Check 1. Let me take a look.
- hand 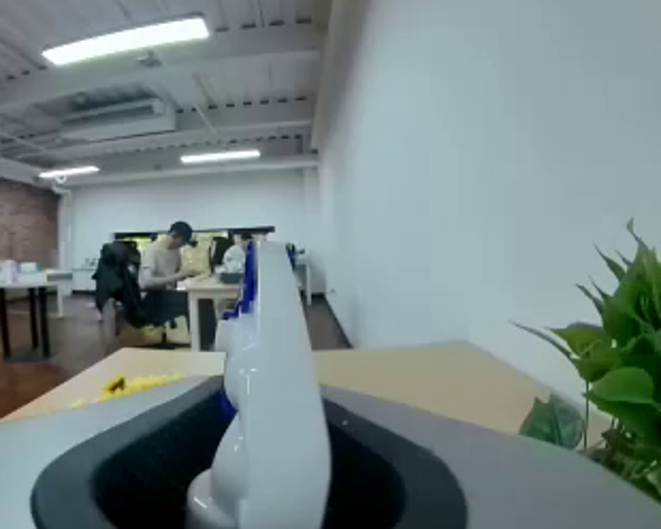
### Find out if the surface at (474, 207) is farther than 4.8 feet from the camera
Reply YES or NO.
NO

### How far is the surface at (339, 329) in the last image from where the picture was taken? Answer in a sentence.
I'd estimate 12.4 feet.

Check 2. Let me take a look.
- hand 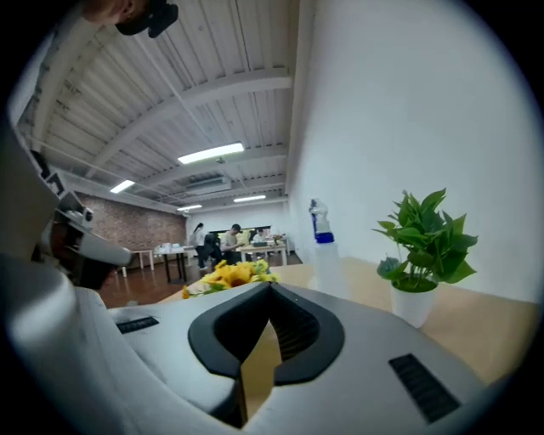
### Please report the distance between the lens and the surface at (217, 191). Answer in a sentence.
I'd estimate 15.9 feet.

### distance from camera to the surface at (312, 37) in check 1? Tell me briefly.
Roughly 8.9 feet.

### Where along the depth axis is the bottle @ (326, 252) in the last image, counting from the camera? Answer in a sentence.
The depth is 0.6 feet.

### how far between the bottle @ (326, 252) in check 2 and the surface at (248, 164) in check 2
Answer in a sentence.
I get 13.4 feet.

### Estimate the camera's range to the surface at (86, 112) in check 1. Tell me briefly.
Somewhere near 10.6 feet.

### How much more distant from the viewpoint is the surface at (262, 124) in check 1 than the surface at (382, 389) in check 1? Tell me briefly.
12.3 feet, approximately.

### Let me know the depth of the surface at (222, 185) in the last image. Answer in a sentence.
It's 13.7 feet away.

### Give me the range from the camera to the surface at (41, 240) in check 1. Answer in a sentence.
It's about 13.3 feet away.

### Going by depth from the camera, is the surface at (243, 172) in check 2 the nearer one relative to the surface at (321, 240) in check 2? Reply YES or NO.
NO

